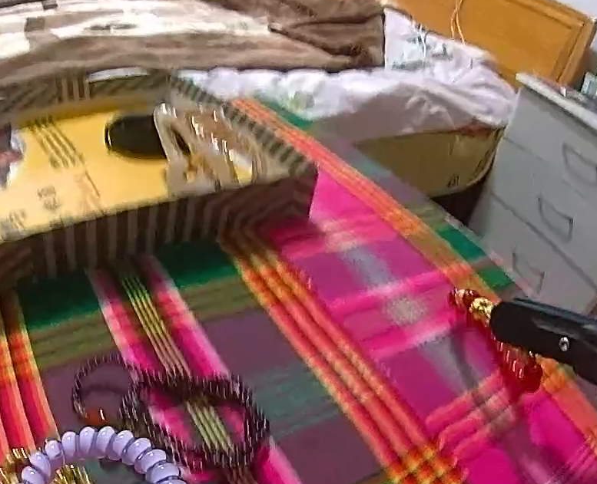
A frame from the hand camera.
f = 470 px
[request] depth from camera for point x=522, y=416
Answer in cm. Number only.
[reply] 21.8
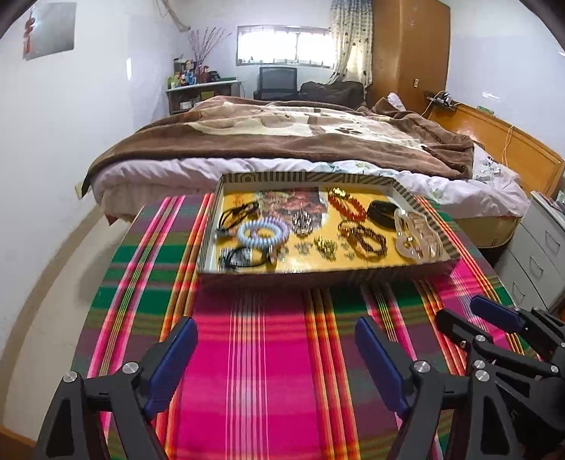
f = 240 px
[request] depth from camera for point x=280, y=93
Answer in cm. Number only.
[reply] 237.7
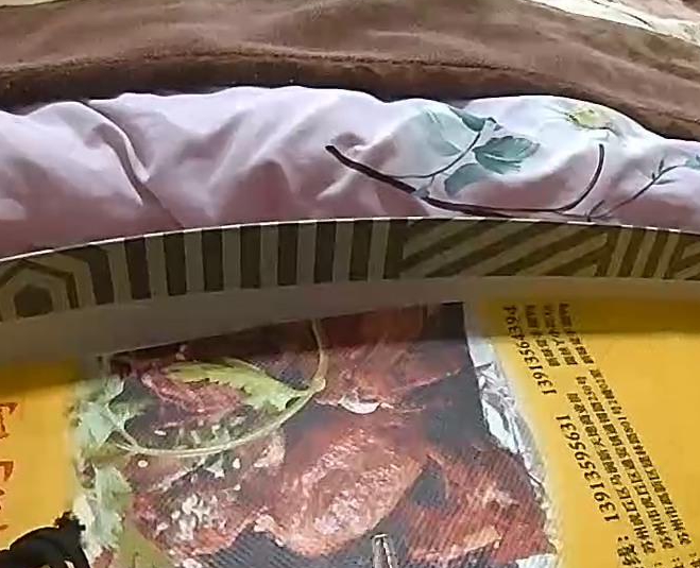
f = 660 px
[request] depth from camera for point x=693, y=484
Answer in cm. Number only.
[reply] 16.0
